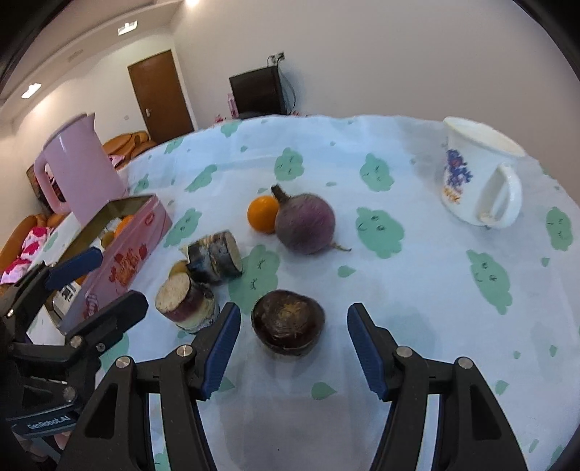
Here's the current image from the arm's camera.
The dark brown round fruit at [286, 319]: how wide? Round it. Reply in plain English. I'd say 0.04 metres.
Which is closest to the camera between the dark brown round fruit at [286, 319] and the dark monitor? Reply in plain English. The nearer one is the dark brown round fruit.
